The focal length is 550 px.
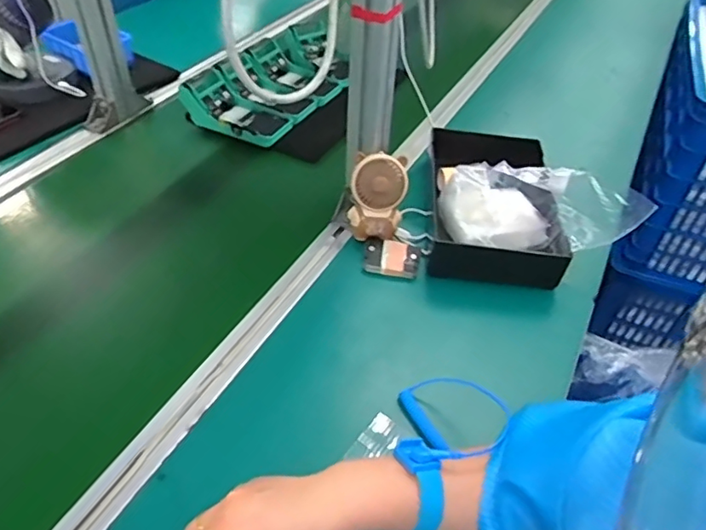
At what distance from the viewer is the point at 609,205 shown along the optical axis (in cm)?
64.8

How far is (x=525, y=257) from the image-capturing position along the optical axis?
637 mm

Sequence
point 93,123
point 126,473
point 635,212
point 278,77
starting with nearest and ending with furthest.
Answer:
1. point 126,473
2. point 635,212
3. point 93,123
4. point 278,77

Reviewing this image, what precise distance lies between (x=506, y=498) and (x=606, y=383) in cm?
44.8

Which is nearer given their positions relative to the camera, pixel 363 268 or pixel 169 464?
pixel 169 464

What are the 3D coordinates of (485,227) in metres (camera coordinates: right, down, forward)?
(0.154, -0.043, 0.648)

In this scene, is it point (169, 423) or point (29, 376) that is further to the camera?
point (29, 376)

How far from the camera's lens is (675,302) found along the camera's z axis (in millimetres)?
1216

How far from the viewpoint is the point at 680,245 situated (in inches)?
44.16

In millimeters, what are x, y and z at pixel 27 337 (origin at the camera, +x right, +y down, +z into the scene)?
(-389, 86, 662)

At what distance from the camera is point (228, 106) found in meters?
0.881

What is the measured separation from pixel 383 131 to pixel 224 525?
1.558 ft

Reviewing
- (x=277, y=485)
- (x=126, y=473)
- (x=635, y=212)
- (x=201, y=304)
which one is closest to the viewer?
(x=277, y=485)

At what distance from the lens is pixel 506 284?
669 mm

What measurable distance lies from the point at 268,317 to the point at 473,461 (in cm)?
27.9

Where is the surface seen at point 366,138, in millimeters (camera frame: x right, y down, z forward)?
(17, -157, 688)

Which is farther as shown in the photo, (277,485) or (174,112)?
(174,112)

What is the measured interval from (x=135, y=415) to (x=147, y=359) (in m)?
0.073

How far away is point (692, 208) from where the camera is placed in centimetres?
106.3

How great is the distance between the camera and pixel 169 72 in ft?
3.196

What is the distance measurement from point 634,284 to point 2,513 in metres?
1.203

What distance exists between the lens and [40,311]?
67.9 cm

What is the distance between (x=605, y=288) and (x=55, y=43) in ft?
3.976
